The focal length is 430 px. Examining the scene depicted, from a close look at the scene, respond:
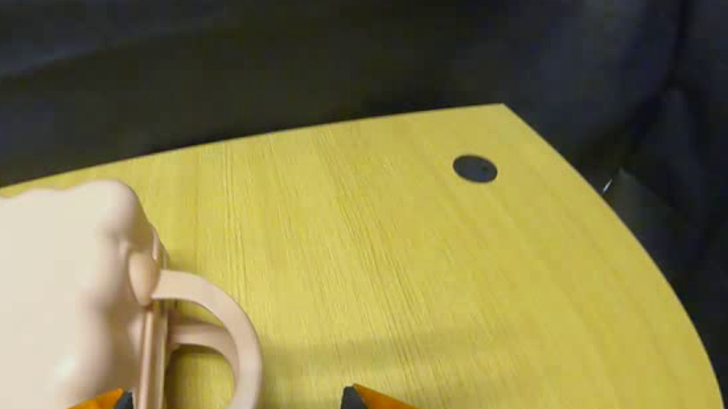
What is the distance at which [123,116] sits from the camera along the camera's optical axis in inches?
16.54

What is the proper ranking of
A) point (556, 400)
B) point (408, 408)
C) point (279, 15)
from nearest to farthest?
point (408, 408) < point (556, 400) < point (279, 15)

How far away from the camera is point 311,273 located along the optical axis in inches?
14.93

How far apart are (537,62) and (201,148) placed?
47.3 centimetres

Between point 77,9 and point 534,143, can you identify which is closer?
point 77,9

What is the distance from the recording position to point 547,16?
0.475 metres

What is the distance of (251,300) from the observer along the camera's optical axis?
1.148ft

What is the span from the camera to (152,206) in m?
0.422

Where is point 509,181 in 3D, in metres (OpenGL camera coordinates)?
(0.180, 0.033, -0.497)

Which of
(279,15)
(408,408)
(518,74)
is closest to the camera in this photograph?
(408,408)

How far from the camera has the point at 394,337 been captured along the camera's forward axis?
0.334m

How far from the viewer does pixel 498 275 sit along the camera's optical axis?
390 millimetres

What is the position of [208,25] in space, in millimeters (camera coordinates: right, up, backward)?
(-147, 214, -381)

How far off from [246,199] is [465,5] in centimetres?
37.1

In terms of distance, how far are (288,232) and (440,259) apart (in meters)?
0.153

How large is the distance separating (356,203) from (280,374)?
220 millimetres

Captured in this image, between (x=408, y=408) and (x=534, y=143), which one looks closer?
(x=408, y=408)

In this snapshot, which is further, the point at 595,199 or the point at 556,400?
the point at 595,199

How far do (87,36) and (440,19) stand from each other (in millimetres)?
397

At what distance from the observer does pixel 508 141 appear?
1.828 ft

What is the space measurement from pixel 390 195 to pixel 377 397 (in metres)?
0.345

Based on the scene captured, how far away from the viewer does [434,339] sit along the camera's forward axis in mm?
334

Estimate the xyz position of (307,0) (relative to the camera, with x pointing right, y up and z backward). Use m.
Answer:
(-0.045, 0.244, -0.397)
